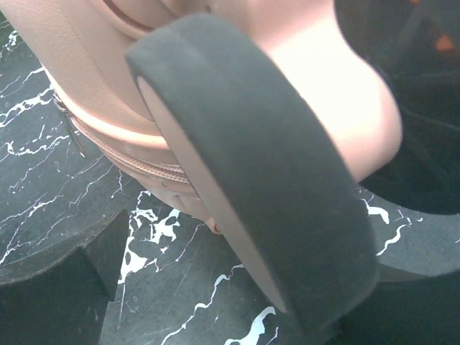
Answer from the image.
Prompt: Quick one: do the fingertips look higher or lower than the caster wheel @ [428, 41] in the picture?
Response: In the picture, the fingertips appear lower than the caster wheel @ [428, 41].

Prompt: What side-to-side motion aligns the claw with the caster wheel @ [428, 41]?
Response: Best guess: 33 millimetres to the right.

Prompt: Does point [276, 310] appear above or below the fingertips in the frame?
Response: In the frame, point [276, 310] is below the fingertips.

